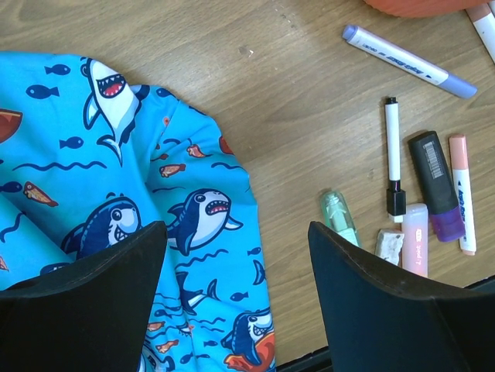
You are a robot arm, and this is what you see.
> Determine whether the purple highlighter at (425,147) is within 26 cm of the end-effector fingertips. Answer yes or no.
yes
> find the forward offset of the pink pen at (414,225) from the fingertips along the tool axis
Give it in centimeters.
7.2 cm
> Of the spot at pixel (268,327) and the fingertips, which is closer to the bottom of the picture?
the spot at pixel (268,327)
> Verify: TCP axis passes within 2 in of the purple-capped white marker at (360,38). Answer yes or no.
no
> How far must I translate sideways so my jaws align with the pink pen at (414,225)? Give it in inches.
right by 6.3 in
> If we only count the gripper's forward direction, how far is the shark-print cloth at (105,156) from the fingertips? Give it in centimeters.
7.5 cm
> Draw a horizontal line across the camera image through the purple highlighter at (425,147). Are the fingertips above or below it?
below
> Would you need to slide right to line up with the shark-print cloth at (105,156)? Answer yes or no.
no
